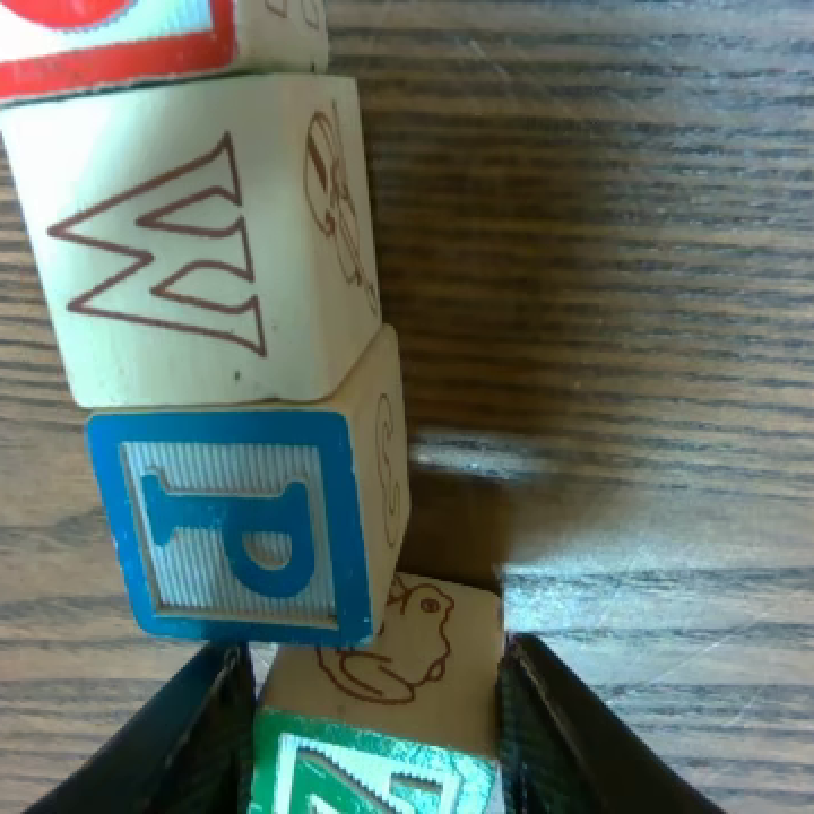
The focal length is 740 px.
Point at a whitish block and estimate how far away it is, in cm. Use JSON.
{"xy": [193, 182], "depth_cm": 6.7}
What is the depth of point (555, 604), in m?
0.113
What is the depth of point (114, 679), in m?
0.136
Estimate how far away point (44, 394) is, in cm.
11.5
